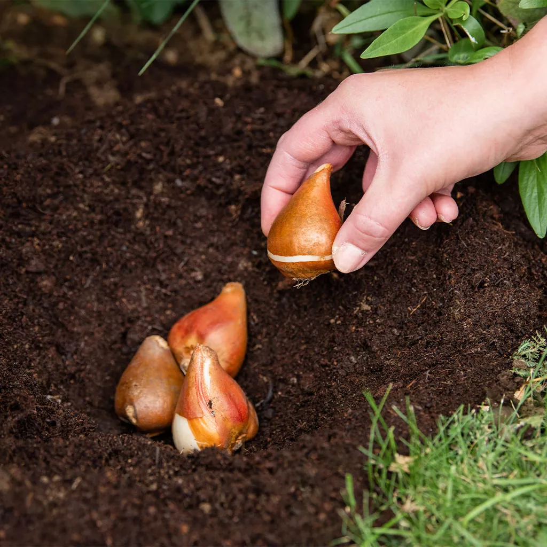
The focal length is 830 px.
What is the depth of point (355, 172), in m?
0.52
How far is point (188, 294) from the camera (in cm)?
53.3
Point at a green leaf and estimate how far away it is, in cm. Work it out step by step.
Position in the image: (399, 37)
Edge pixels: (361, 58), (440, 14)
Apparent size = √((440 - 361)² + (58 - 14)²) = 90 px
True size ≈ 4.8 cm
Depth = focal length × true size / apparent size = 830 × 4.8 / 90 = 44.3 cm
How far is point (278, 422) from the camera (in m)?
0.48
